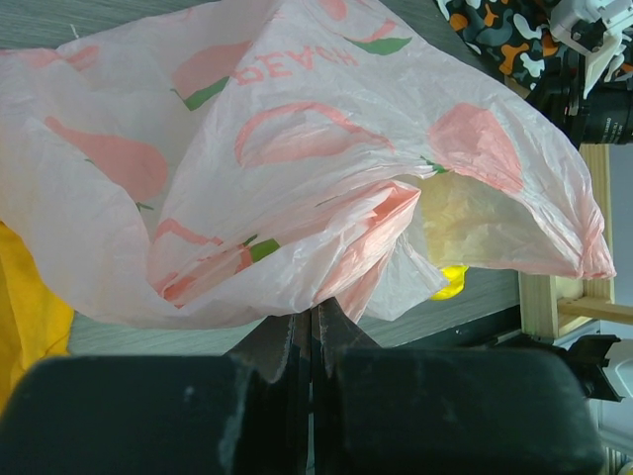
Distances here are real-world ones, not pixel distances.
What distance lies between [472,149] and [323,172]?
11.5 cm

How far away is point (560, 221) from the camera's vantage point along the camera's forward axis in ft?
0.784

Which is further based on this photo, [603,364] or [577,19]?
[603,364]

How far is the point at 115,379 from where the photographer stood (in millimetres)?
33

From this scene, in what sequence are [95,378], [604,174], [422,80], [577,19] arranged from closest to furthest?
[95,378]
[422,80]
[577,19]
[604,174]

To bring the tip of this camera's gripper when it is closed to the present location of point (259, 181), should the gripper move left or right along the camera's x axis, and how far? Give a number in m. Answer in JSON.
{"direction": "left", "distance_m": 0.020}

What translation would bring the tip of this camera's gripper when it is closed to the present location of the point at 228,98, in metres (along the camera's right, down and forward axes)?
(-0.038, -0.084, 0.032)

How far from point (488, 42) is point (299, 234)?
0.557 metres

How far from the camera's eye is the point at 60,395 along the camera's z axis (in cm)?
3.2

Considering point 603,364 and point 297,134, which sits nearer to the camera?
point 297,134

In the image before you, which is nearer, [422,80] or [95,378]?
[95,378]

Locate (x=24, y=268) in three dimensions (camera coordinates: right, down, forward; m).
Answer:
(-0.196, 0.019, 0.257)

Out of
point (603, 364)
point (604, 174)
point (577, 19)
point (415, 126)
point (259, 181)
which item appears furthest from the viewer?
point (604, 174)

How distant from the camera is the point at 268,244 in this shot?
0.133 m

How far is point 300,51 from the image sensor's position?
0.209 metres

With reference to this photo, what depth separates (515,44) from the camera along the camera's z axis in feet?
1.802

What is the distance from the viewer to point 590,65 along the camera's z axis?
0.320 meters

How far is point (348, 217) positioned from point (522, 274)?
61.2cm

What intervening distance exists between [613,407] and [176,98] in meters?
1.027

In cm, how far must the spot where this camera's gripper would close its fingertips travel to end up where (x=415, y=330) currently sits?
40.6

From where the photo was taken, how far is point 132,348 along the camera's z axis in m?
0.328

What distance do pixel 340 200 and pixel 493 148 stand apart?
13.7cm

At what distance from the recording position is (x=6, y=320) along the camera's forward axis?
26.1 centimetres

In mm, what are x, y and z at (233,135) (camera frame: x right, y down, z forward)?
(-37, -46, 172)

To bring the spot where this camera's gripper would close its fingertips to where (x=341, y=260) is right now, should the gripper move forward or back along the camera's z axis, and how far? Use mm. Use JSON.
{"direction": "back", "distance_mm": 21}

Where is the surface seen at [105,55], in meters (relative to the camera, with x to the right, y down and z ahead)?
(-0.170, -0.147, 0.308)

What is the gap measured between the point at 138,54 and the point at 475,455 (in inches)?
14.63
